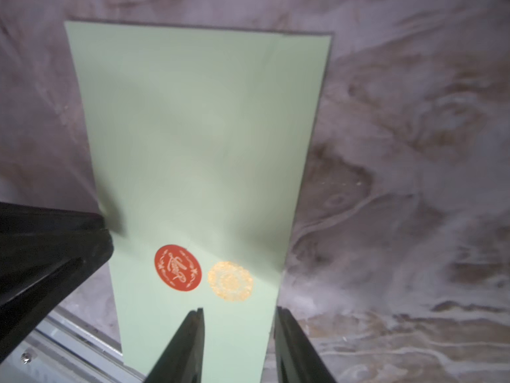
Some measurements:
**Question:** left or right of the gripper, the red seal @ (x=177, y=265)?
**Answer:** Left

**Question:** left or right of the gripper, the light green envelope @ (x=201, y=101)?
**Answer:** Left

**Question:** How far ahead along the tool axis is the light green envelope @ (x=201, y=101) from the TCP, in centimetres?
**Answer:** 3.8 cm

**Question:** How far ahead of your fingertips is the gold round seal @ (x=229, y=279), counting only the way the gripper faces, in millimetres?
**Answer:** 29 mm

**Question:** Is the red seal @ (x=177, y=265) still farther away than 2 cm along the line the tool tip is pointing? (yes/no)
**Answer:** Yes

